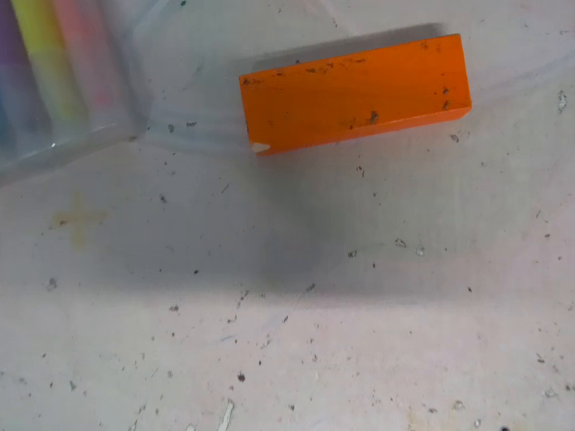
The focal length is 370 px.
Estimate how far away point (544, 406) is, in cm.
16.0
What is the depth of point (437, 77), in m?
0.148
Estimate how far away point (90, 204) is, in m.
0.164
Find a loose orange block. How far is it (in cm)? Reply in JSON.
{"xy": [353, 93], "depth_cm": 14.9}
